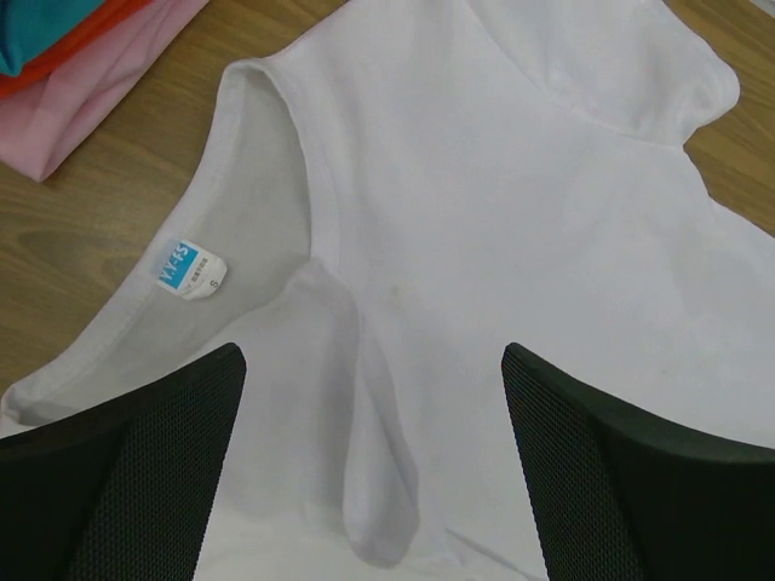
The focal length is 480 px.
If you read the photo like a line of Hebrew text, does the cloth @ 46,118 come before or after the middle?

After

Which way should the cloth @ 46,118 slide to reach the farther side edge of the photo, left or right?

Right

